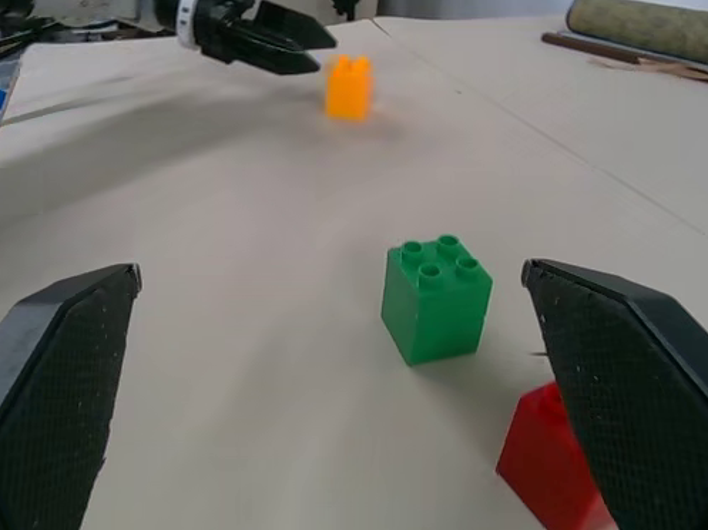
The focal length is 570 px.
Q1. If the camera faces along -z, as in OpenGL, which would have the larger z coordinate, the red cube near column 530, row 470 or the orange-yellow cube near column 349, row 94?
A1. the red cube

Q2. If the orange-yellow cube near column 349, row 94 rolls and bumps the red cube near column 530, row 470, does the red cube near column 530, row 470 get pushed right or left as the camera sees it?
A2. right

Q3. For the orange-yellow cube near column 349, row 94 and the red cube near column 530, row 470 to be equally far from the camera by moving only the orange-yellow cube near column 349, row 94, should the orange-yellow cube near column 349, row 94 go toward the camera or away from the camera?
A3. toward the camera

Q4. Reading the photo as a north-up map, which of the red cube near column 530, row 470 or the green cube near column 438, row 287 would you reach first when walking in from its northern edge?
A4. the green cube

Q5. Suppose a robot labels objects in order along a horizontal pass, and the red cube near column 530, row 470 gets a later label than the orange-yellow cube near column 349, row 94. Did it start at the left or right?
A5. left

